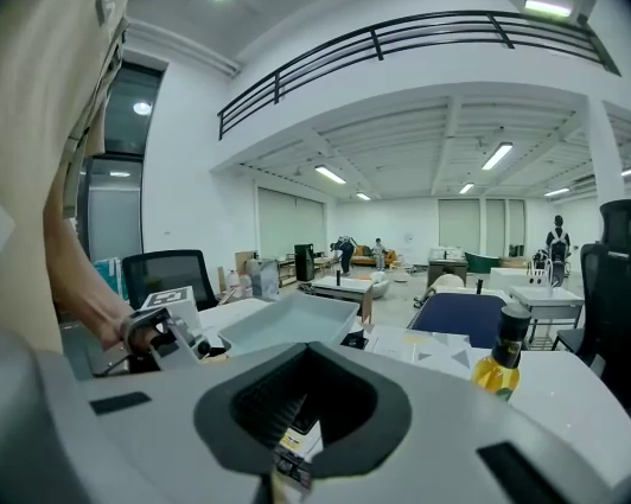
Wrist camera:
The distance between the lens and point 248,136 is 229cm.
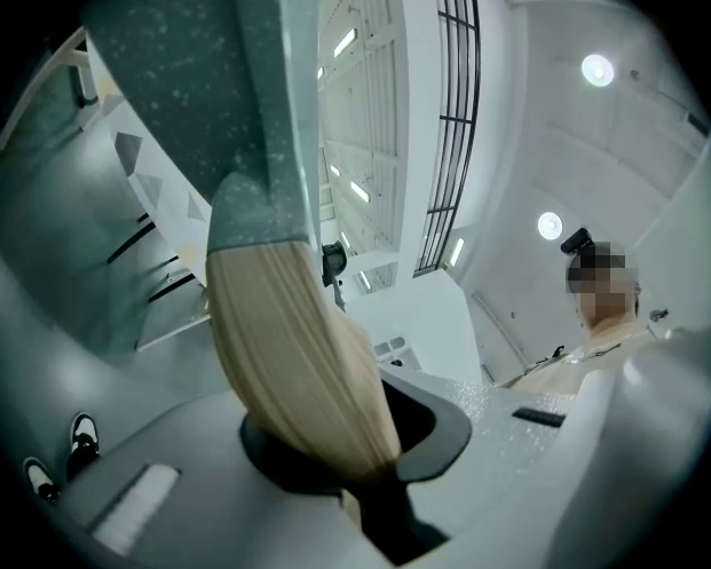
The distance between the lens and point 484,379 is 500cm.
